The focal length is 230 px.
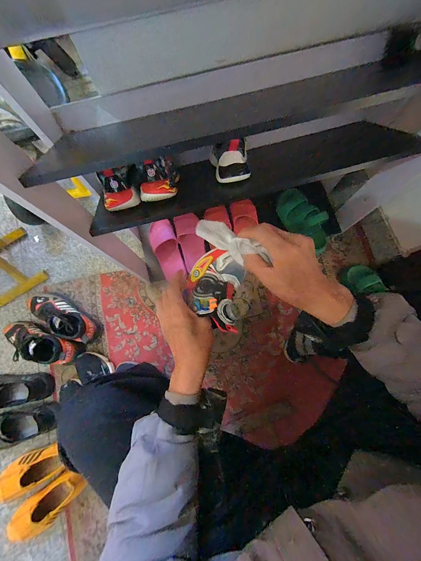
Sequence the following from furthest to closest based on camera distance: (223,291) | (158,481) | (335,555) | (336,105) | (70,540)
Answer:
(70,540), (336,105), (223,291), (158,481), (335,555)

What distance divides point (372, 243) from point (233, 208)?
48.4cm

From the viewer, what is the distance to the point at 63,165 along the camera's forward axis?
40.0 cm

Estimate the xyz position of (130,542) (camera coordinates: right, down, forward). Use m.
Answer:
(-0.085, 0.280, 0.245)

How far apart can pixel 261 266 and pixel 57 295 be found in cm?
79.3

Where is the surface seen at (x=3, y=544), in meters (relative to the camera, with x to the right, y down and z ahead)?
(-0.624, 0.800, 0.693)

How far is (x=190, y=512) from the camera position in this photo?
0.282 metres

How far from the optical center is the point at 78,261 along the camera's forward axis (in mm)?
850

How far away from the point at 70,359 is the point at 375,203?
3.463ft

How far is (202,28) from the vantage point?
0.624 m

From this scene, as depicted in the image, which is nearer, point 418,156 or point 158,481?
point 158,481

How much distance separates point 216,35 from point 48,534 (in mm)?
1490

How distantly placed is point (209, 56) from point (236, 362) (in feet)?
3.071

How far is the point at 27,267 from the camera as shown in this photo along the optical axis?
0.835 meters

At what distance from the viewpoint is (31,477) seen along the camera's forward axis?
629mm

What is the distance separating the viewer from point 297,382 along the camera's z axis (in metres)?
0.735

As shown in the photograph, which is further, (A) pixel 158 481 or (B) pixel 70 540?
(B) pixel 70 540

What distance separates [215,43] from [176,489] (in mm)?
973

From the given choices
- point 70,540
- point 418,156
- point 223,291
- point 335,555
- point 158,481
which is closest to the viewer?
point 335,555

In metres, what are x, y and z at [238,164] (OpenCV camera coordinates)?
(0.056, -0.236, 0.468)

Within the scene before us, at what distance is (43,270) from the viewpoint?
836mm

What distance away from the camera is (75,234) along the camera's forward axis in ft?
1.281

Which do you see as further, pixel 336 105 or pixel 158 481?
pixel 336 105
